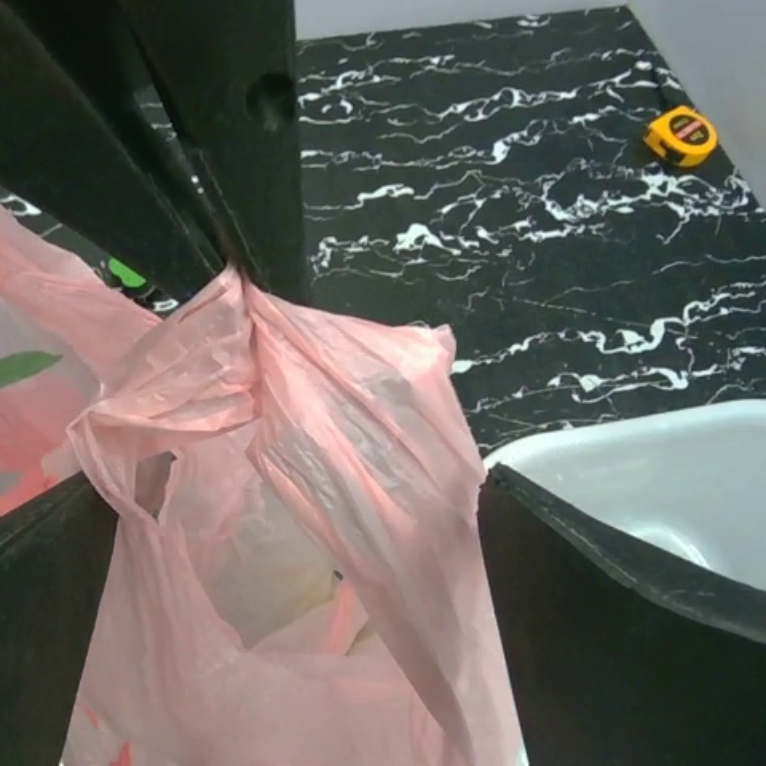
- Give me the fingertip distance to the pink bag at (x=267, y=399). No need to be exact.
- ~3 centimeters
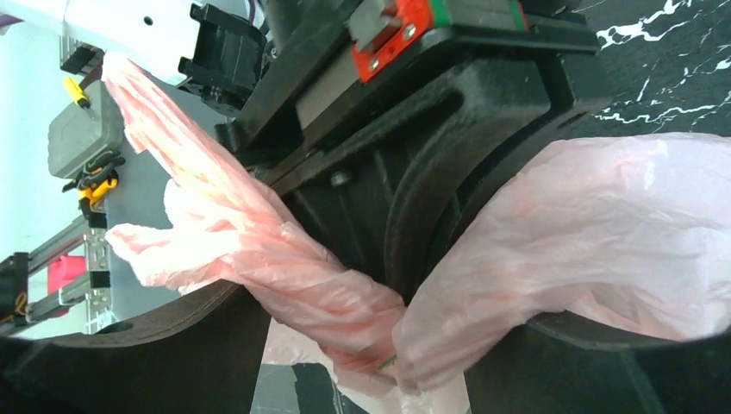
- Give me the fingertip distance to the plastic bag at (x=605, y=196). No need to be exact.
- ~9 centimeters
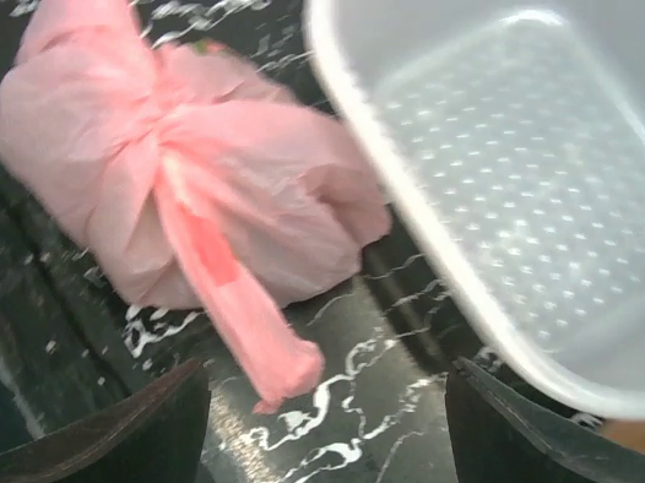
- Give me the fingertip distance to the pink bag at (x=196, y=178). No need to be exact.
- ~18 centimeters
